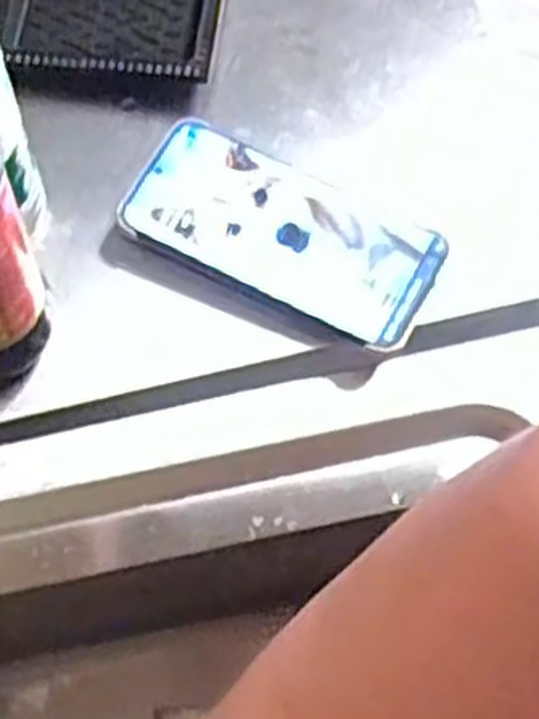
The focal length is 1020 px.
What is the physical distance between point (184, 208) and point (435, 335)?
0.501 feet

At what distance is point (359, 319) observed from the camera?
54.0 centimetres

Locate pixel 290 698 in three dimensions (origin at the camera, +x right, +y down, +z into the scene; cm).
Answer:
(0.6, 9.6, 28.0)

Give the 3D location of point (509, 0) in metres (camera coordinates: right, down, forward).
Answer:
(0.430, -0.645, 1.955)

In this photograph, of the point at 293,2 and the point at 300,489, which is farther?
the point at 293,2

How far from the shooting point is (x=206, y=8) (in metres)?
0.644

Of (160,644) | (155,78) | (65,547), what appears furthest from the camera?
(160,644)

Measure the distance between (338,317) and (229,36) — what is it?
0.211m

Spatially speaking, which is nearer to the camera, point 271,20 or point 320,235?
point 320,235

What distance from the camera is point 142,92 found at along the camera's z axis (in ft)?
2.022

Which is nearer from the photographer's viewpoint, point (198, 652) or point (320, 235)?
point (320, 235)

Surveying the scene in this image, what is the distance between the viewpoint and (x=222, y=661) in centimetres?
69.2

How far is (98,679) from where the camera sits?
26.37 inches

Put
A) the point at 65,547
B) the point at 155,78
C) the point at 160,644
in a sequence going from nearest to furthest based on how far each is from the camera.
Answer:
1. the point at 65,547
2. the point at 155,78
3. the point at 160,644

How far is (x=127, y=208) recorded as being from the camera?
567 millimetres

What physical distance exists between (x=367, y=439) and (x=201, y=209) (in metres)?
0.154

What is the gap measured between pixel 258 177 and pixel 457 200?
48.18 inches

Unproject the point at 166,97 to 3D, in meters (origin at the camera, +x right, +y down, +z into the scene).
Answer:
(-0.062, -0.154, 0.618)

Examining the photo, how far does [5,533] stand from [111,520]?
0.056 meters

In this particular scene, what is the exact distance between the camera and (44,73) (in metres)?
0.613

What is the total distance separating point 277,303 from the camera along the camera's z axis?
1.795 ft

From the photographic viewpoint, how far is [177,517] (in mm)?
521

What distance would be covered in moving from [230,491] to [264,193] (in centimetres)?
16.6
